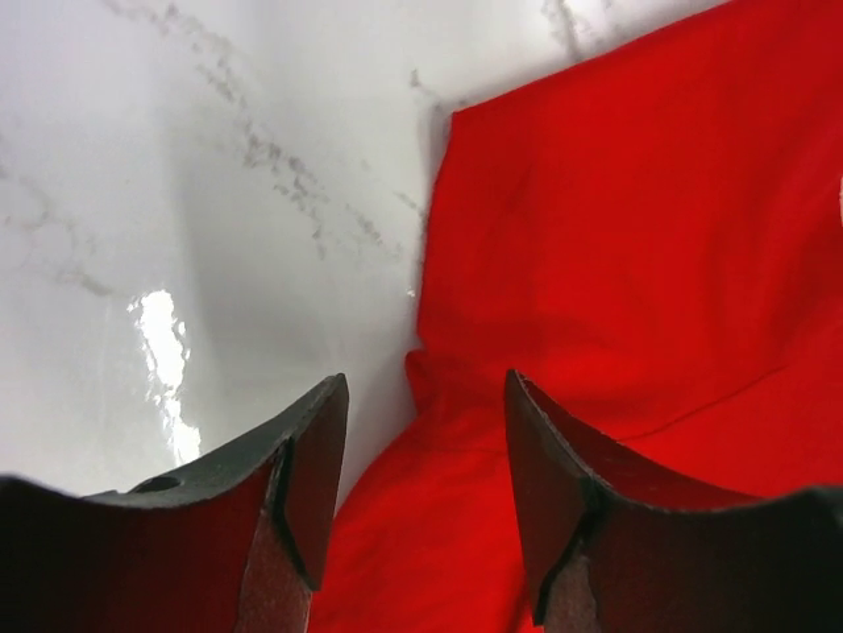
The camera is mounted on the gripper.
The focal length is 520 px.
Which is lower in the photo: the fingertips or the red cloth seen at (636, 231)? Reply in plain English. In the photo, the fingertips appear lower than the red cloth seen at (636, 231).
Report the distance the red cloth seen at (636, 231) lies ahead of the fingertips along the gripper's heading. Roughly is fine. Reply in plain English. That'd be 54 mm.
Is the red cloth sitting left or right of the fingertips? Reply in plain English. Pretty sure it's right.
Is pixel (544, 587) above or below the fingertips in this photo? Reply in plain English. Pixel (544, 587) appears below the fingertips in the photo.
